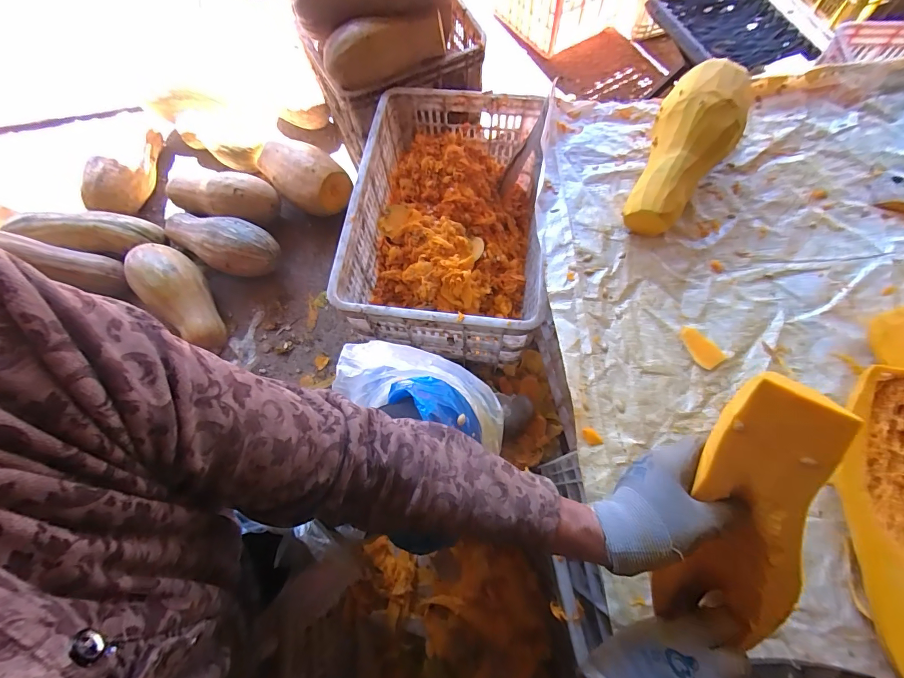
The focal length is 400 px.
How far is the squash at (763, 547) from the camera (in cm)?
33.0
